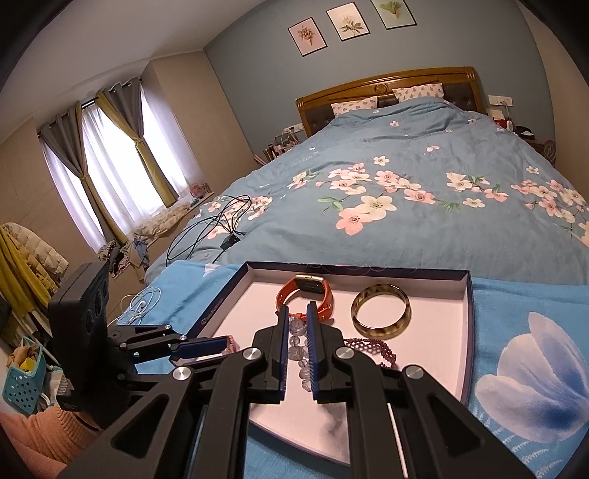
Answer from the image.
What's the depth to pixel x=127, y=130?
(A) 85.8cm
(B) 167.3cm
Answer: B
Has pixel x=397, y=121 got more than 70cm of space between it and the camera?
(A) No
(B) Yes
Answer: B
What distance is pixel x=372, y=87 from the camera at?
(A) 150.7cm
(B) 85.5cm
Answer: A
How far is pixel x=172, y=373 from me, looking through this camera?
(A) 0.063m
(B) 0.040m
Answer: A
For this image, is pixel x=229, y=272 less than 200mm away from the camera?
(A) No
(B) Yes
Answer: A
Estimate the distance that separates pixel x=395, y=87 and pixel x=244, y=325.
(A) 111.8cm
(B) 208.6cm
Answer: B
